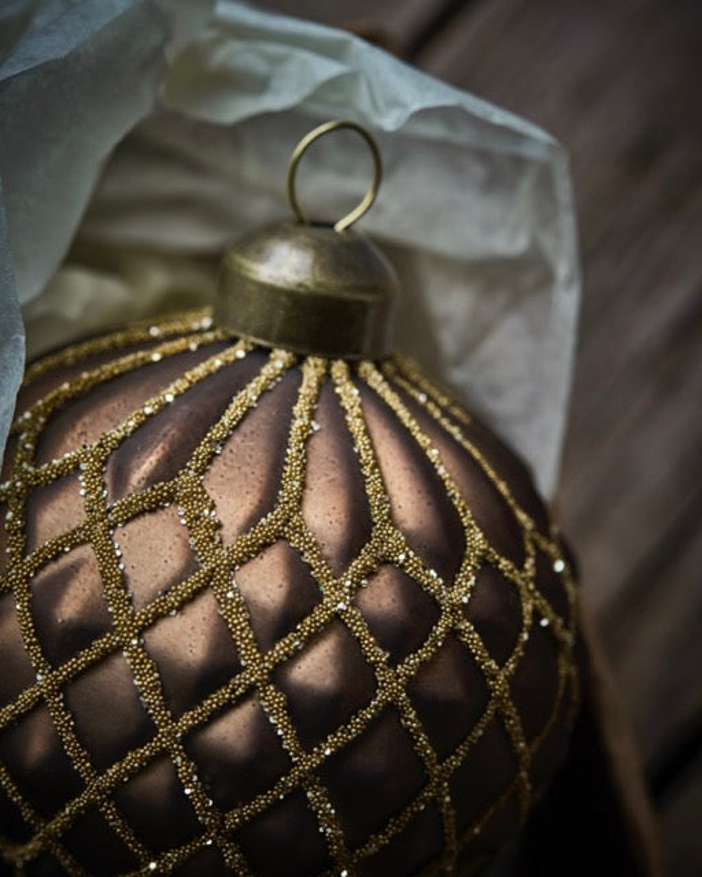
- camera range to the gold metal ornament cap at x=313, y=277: 17.2 centimeters.
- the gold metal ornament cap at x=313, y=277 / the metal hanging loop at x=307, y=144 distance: 1.7 centimeters.
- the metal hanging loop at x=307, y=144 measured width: 1.2 centimeters.
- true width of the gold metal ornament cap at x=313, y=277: 2.2 centimeters.
